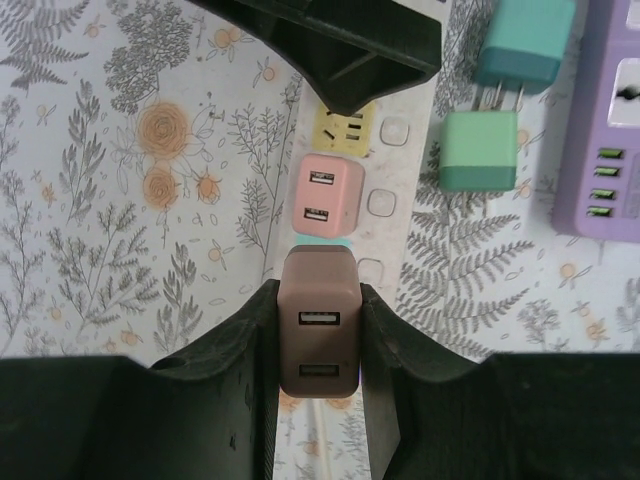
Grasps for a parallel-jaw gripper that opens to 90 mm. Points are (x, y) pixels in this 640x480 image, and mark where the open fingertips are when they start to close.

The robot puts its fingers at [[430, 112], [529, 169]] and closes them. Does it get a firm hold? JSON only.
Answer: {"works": true}

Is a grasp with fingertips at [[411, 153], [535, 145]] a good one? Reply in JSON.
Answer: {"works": true}

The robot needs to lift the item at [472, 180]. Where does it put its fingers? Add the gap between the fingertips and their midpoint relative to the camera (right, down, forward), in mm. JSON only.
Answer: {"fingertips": [[419, 155], [525, 155]], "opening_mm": 63, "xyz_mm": [97, -53, 243]}

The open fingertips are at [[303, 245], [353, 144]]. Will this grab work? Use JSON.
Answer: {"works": true}

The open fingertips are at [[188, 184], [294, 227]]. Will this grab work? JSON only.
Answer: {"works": false, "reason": "finger_hits_object"}

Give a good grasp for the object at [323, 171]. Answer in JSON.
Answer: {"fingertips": [[287, 191], [378, 205]]}

